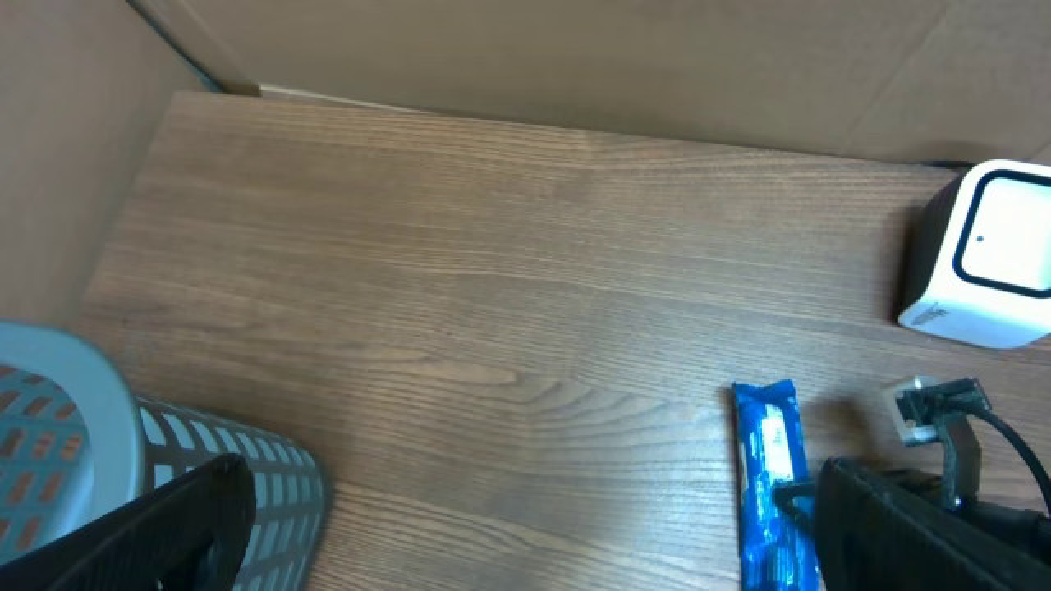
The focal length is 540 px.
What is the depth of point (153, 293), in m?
0.553
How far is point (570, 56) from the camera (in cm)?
47.7
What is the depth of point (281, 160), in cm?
58.3
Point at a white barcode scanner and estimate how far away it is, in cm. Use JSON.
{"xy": [979, 255], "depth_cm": 38.9}
